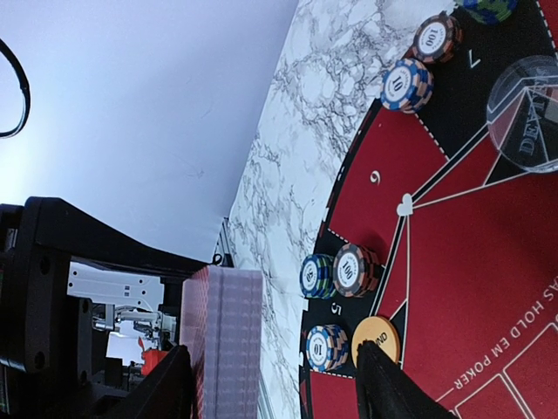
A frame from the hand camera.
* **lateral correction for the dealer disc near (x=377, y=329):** Right.
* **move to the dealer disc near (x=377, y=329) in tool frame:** 2.9 inches to the right; 2.9 inches down; 2.9 inches forward.
